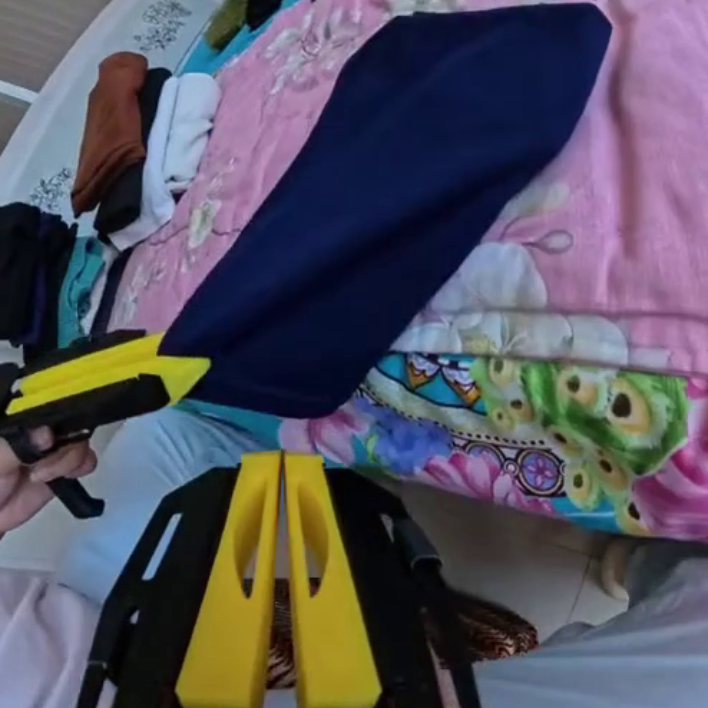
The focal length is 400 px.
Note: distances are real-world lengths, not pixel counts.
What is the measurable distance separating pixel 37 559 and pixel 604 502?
1.740m

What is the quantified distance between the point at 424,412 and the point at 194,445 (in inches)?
13.56

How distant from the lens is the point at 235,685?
0.153 ft

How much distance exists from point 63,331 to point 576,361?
870mm

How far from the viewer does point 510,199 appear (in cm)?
20.8

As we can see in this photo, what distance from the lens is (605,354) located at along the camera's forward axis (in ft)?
0.563

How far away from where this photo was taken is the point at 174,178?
0.645 m

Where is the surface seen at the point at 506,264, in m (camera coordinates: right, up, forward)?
(0.078, 0.048, 0.203)

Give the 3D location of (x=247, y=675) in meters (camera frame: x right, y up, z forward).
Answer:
(-0.016, -0.051, 0.049)

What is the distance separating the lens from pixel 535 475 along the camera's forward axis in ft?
0.716

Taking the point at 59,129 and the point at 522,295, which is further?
the point at 59,129

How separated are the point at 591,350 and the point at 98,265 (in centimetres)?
87.4

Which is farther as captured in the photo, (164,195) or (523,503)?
(164,195)

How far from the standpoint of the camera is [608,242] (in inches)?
6.70

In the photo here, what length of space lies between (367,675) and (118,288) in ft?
2.992

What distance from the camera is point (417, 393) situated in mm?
253

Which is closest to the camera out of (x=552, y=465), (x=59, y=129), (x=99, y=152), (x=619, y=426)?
(x=619, y=426)

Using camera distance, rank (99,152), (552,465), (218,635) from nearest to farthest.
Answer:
(218,635) → (552,465) → (99,152)

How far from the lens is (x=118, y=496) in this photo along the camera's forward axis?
40.9cm

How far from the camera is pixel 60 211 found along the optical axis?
42.78 inches

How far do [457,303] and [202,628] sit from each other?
8.01 inches

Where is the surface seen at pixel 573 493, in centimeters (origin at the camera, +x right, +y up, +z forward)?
(12.7, -7.0, 20.3)

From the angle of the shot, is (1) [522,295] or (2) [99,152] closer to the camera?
(1) [522,295]
